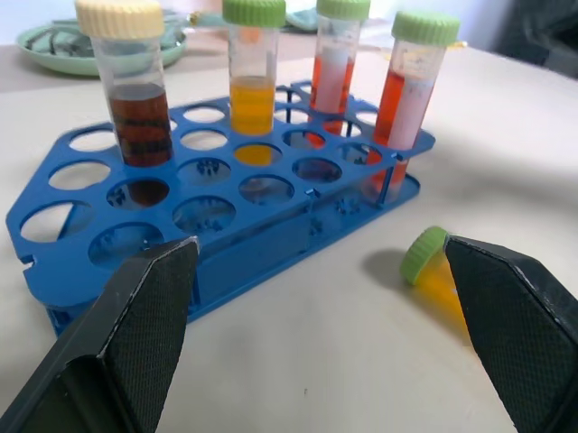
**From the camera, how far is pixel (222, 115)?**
11.9 inches.

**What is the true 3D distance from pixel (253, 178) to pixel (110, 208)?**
2.8 inches.

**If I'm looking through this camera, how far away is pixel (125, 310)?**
2.4 inches.

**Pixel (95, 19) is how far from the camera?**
5.6 inches.

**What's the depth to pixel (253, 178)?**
7.5 inches.

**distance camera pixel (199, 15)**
18.7 inches.

